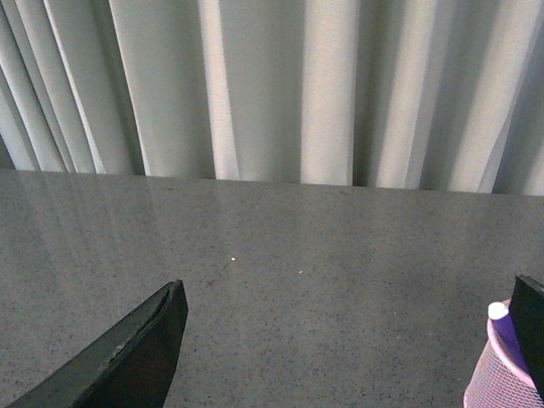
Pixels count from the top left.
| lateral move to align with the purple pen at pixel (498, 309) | Right 13.0 centimeters |
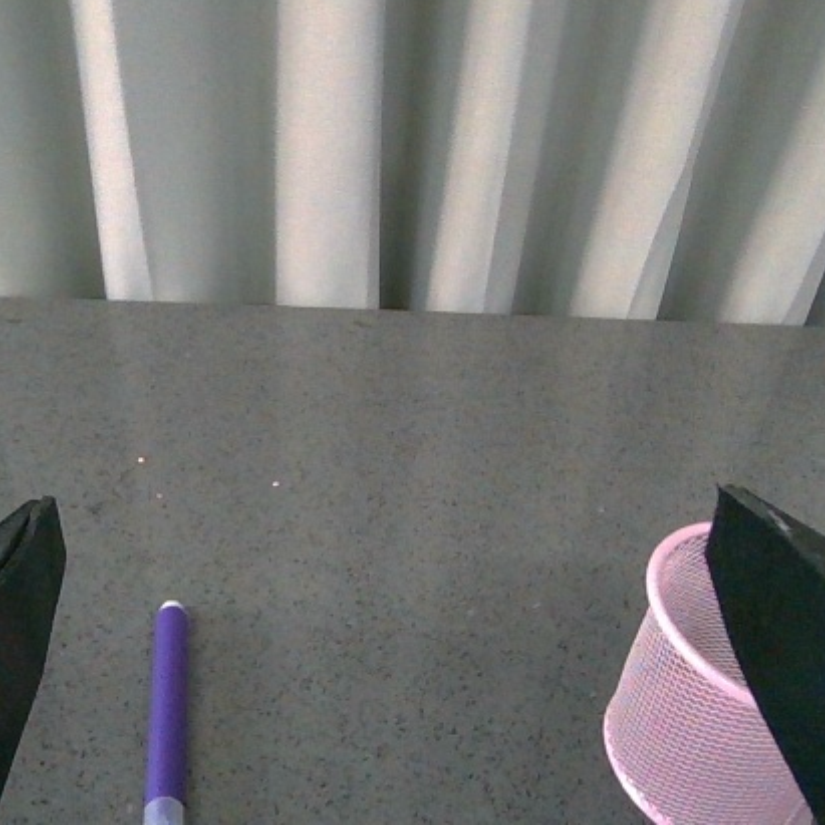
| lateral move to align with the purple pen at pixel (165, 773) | Left 6.3 centimeters |
